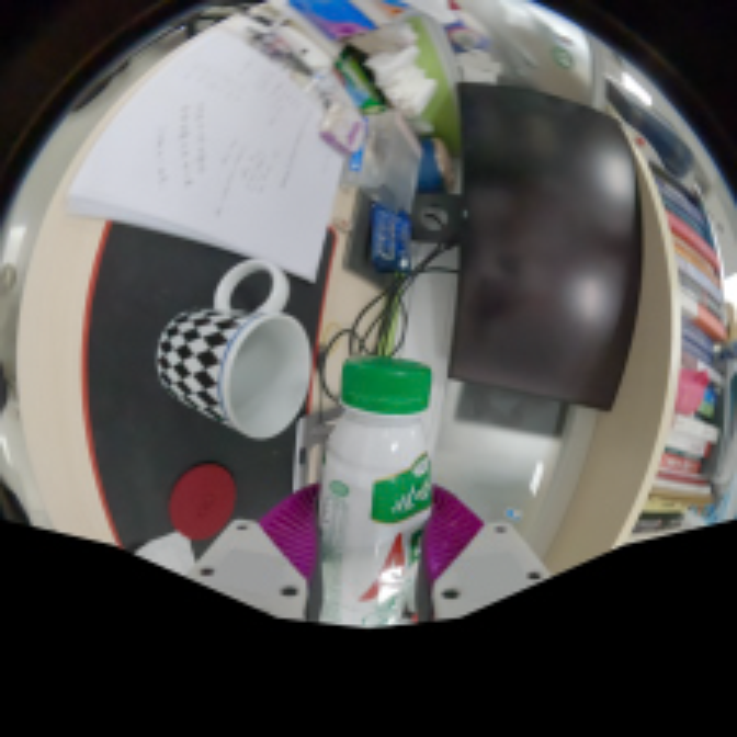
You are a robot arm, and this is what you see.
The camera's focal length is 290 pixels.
[INFO] the small blue board at <389, 231> camera distance: 42.7 cm
[INFO] the spot at <383, 462> → the small blue board at <389, 231> length: 41.7 cm
[INFO] the spot at <159, 380> camera distance: 16.9 cm
[INFO] closest between the white mug at <231, 353> and the dark monitor-like panel at <544, 264>: the white mug
[INFO] deeper of the white plastic bottle at <380, 495> and the spot at <264, 389>: the spot at <264, 389>
[INFO] camera-to-spot at <383, 462> distance: 9.5 cm
[INFO] distance from camera to the spot at <426, 228>: 48.4 cm
[INFO] lens-to-spot at <238, 245> distance: 20.6 cm
